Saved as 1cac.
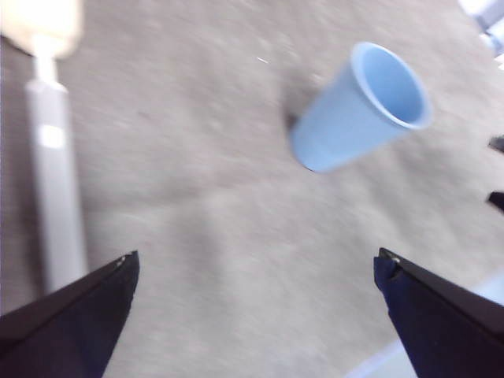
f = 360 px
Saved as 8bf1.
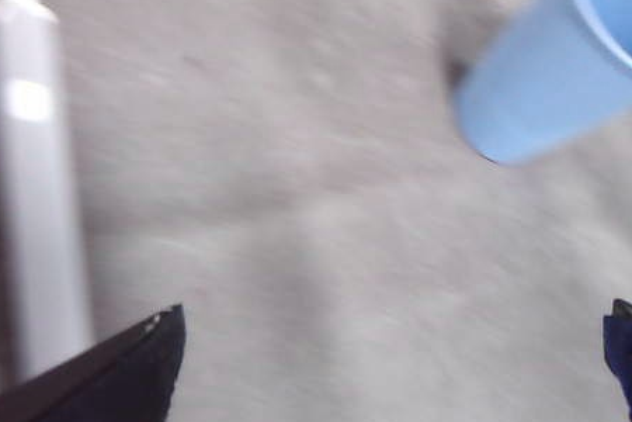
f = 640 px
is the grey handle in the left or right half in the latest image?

left

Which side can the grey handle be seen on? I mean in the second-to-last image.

left

